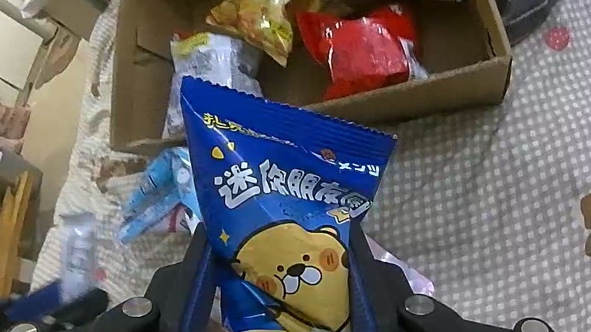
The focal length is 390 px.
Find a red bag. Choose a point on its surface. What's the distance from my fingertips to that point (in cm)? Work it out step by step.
Where the fingertips would meet: pixel (281, 241), depth ≈ 12.9 cm
Red bag: pixel (366, 53), depth ≈ 24.2 cm
Ahead = object depth - fingertip depth = 24.2 - 12.9 = 11.3 cm
Right of the fingertips ≈ 5.5 cm
Down from the fingertips ≈ -8.7 cm
Distance = √(ahead² + right² + down²) = √(11.3² + 5.5² + (-8.7)²) = 15.3 cm
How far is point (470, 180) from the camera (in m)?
0.219
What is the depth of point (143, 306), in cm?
7.5
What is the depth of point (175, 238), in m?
0.313
